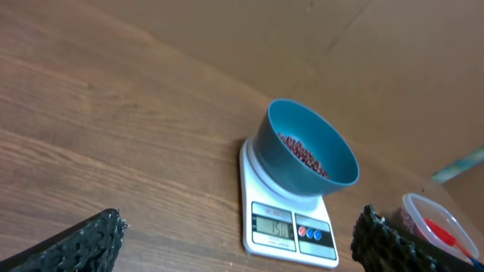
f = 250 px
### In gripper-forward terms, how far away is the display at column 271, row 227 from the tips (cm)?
16.3

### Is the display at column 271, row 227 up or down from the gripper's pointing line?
down

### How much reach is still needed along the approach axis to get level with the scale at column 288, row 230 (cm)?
16.9

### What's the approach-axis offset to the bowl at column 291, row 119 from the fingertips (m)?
0.333

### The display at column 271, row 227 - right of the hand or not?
yes

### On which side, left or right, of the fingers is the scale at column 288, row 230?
right

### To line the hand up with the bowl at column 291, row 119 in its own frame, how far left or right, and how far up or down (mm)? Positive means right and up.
+85, -93

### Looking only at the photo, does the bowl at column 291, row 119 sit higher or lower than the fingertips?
higher

